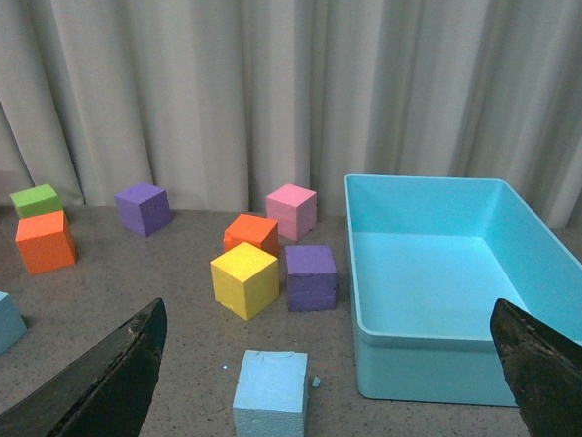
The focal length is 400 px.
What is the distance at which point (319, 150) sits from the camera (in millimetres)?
701

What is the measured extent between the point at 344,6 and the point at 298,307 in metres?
0.44

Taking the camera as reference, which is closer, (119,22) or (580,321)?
(580,321)

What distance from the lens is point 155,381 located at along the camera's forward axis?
0.304ft

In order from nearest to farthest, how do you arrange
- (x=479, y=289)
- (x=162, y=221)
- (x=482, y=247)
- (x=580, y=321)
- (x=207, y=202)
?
1. (x=580, y=321)
2. (x=479, y=289)
3. (x=482, y=247)
4. (x=162, y=221)
5. (x=207, y=202)

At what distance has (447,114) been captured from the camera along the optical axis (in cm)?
62.9

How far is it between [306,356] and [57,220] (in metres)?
0.43

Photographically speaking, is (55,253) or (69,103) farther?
(69,103)

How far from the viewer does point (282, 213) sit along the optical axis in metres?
0.63

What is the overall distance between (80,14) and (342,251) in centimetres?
50.6

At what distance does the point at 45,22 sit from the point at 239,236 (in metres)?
0.44

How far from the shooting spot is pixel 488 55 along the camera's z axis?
60.6 cm

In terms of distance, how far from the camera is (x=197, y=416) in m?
0.37

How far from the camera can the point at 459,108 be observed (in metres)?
0.62

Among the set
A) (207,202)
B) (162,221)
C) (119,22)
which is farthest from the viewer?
(207,202)

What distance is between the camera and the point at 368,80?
60.6 cm

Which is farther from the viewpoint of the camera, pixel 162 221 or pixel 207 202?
pixel 207 202

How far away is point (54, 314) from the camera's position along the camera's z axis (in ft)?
1.61

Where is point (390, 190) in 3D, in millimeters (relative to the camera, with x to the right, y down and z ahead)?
(158, -44, 628)

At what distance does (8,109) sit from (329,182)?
1.783 feet

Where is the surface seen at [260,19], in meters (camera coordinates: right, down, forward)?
(-0.045, -0.295, 0.582)

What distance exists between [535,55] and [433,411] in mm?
539

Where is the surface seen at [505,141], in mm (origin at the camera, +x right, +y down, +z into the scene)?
(368, -132, 674)
